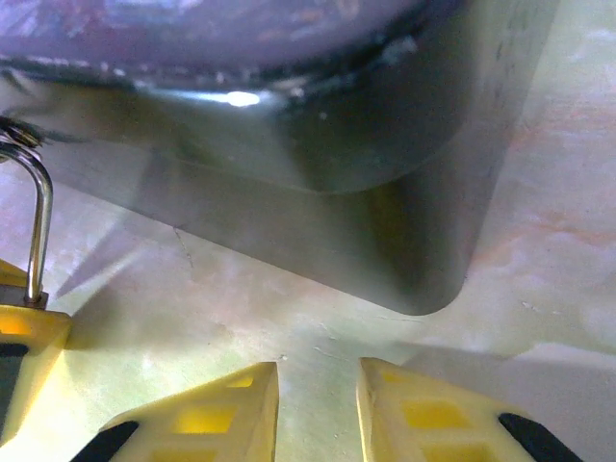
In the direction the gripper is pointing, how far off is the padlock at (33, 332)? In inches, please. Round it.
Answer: 1 in
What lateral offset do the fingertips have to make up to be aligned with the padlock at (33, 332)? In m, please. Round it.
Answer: 0.09 m to the left
